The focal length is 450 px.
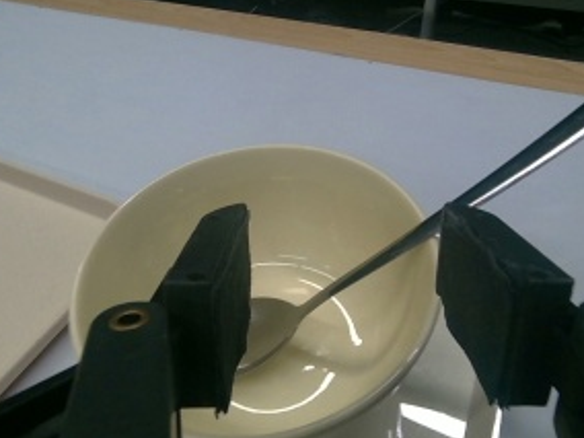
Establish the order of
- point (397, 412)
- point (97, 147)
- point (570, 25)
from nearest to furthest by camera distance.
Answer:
point (397, 412)
point (97, 147)
point (570, 25)

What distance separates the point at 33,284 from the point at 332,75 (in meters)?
0.260

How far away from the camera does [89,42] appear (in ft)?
1.434

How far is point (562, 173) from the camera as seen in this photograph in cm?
26.6

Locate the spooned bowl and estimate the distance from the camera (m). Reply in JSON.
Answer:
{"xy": [262, 272], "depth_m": 0.209}

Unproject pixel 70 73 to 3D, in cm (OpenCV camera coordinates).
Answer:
(-19.4, -12.9, 39.5)

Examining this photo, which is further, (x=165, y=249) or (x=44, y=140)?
(x=44, y=140)

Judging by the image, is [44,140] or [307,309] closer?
[307,309]

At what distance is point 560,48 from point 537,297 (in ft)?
6.522

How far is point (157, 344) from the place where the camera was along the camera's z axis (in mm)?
62

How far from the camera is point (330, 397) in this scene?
183 mm

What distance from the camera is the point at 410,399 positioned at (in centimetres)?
17.9

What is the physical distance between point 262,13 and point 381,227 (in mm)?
1782

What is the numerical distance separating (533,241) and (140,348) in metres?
0.225

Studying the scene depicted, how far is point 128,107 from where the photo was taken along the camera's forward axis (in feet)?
1.149

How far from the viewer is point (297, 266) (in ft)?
0.679

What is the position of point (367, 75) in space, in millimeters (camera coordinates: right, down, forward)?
(62, -118, 361)

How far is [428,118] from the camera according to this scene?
12.38 inches
